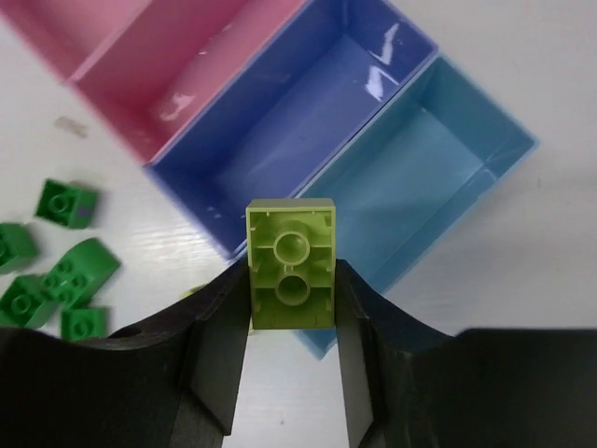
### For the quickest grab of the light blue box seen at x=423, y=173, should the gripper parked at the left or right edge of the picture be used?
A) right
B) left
A) right

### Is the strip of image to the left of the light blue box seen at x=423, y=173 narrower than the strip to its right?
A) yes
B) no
B) no

